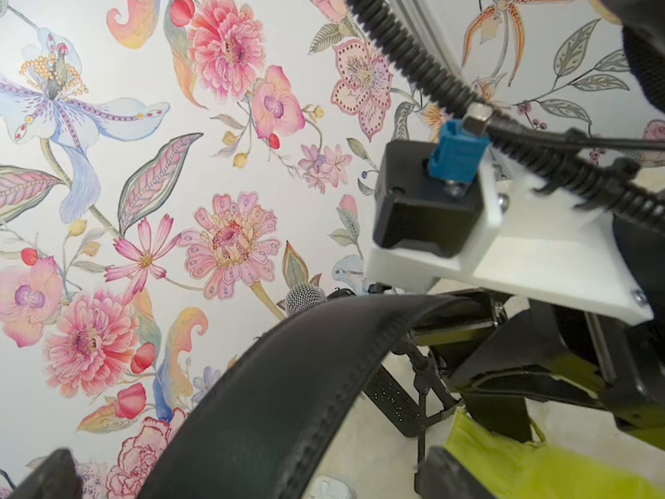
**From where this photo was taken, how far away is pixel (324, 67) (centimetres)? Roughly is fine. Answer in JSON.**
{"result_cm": 66}

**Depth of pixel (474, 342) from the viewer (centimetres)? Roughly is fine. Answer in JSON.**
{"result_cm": 22}

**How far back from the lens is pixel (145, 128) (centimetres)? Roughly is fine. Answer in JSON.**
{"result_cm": 49}

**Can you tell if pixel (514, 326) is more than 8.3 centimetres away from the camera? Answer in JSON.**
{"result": true}

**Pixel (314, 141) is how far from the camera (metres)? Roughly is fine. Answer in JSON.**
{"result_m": 0.65}

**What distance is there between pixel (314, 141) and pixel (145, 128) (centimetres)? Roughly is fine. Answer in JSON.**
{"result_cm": 26}

